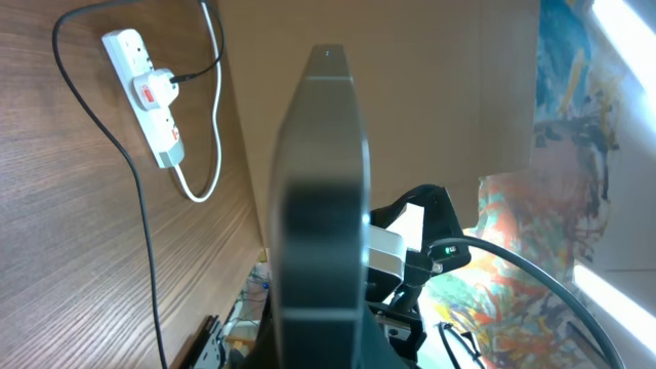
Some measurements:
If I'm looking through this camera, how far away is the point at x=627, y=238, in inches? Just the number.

96.5

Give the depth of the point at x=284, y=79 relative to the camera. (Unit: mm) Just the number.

879

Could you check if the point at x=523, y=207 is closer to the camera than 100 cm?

No.

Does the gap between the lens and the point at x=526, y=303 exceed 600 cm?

No.

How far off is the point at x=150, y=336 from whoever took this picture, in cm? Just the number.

47.5

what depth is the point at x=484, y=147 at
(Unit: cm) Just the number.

89.0

